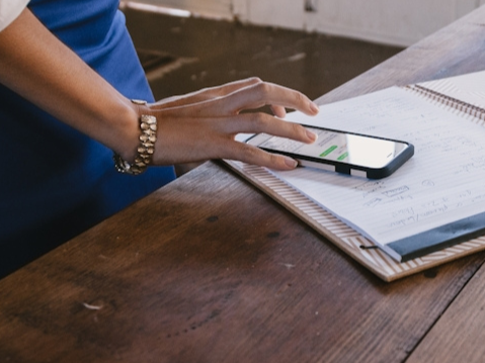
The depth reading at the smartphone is 66.3 centimeters.
